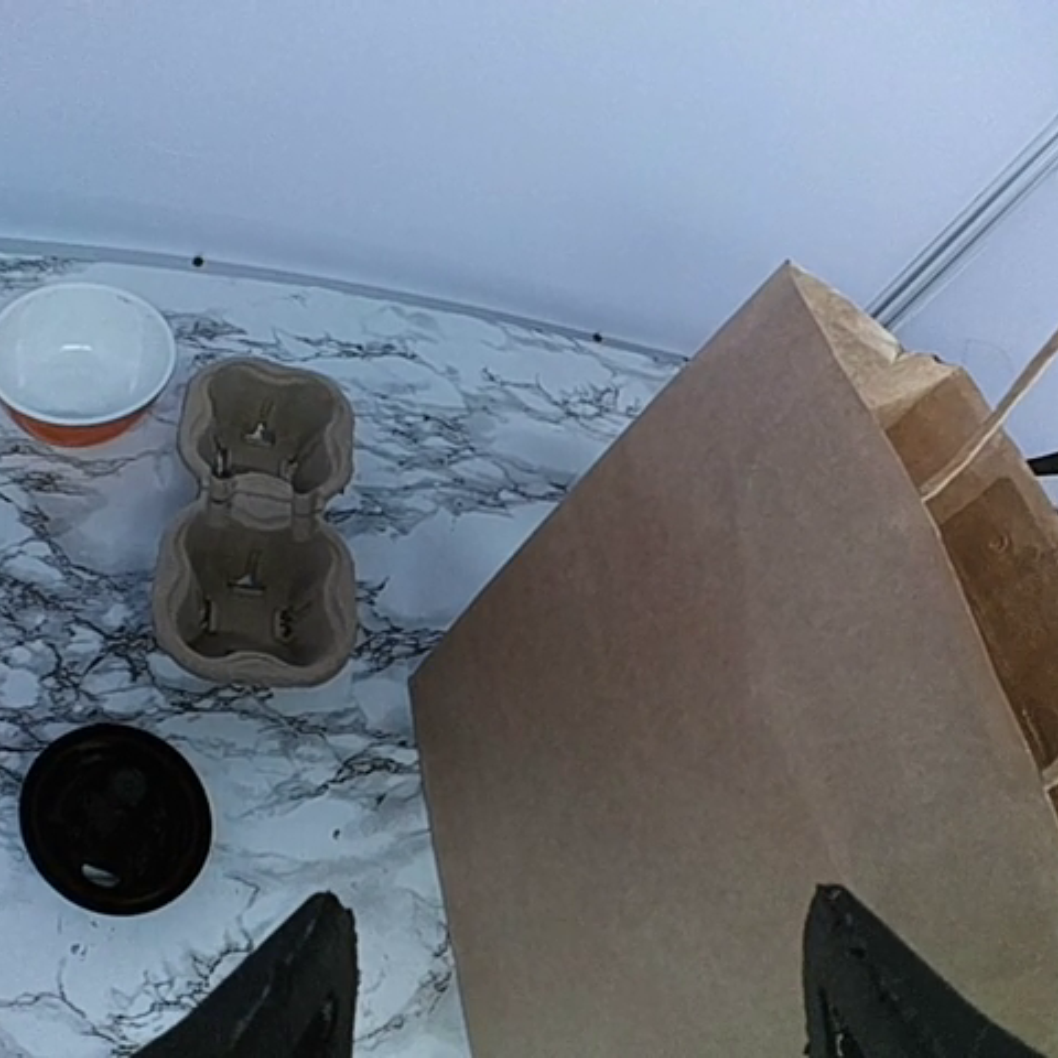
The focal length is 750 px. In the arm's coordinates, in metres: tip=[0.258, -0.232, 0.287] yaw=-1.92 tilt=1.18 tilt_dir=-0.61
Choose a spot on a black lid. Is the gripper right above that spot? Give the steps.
Black lid: pixel (113, 805)
Spot straight below the gripper: (261, 988)
Gap right in the picture: about -0.084 m
Gap up in the picture: about 0.068 m
Picture right, in the arm's axes = (cos(yaw), sin(yaw)) = (cos(-1.92), sin(-1.92)) = (-0.342, -0.940)
Picture up, in the arm's axes = (-sin(yaw), cos(yaw)) = (0.940, -0.342)
Move = gap right * picture right + gap up * picture up = -0.084 * (-0.342, -0.940) + 0.068 * (0.940, -0.342) = (0.093, 0.056) m
Target = tip + move = (0.258, -0.232) + (0.093, 0.056) = (0.351, -0.176) m
Length of the move = sqrt(0.093^2 + 0.056^2) = 0.109 m
Lined up (within 0.02 m)? 0.109 >= 0.02, so no
